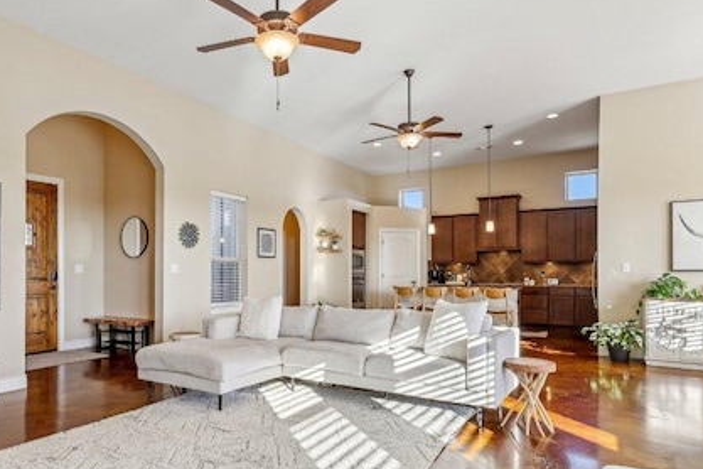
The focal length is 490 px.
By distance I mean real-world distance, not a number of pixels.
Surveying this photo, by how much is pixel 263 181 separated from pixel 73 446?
5382mm

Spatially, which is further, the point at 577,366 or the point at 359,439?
the point at 577,366

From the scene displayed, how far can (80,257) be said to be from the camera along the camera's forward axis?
6.67 meters

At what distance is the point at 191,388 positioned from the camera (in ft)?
12.9

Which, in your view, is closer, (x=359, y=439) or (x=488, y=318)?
(x=359, y=439)

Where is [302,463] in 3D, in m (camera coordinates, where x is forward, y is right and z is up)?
(2.78, -0.30, -1.35)

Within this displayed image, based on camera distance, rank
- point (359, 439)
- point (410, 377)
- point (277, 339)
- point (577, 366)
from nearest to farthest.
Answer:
point (359, 439) → point (410, 377) → point (277, 339) → point (577, 366)

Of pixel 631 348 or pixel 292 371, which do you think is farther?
pixel 631 348

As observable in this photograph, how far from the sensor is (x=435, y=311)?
14.2 feet

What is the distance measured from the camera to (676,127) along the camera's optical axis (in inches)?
264

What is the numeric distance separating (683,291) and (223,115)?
20.5 ft

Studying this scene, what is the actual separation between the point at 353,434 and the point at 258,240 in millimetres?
4655

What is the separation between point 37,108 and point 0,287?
176 centimetres

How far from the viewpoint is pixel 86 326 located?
21.9 ft

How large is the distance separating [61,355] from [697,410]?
268 inches

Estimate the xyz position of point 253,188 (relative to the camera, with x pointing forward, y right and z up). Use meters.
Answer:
(7.51, -1.55, 0.70)

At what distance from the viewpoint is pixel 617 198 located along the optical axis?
6829mm

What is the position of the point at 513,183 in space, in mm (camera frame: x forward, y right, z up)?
(10834, 3285, 1028)

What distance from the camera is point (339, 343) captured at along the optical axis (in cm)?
459

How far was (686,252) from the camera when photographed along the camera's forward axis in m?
6.53

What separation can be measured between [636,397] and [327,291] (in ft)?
17.8

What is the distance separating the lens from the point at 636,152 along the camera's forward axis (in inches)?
269

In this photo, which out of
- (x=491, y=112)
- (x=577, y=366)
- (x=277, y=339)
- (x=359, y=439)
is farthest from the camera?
(x=491, y=112)
